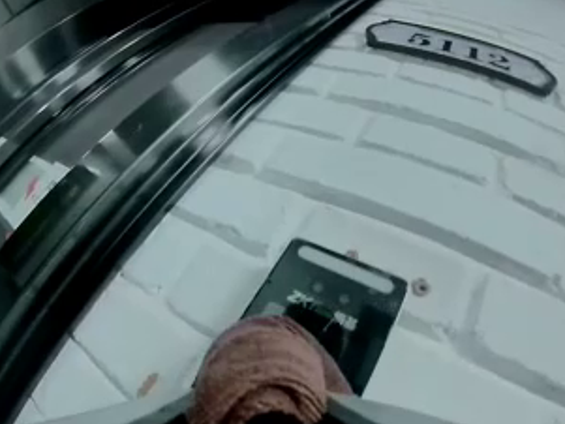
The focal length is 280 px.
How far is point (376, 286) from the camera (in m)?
0.14
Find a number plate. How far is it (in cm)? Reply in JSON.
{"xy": [460, 55], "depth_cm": 27.9}
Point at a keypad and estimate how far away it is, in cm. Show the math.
Pixel: (348, 291)
Edge pixels: (274, 266), (385, 340)
Size in pixels = sqrt((385 - 274)^2 + (340 - 266)^2) = 133 px
True size ≈ 7.0 cm
Depth = focal length * true size / size in pixels = 280 * 7.0 / 133 = 14.7 cm
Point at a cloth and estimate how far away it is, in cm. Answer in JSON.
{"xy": [254, 398], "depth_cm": 7.5}
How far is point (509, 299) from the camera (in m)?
0.14
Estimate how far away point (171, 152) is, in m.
0.23
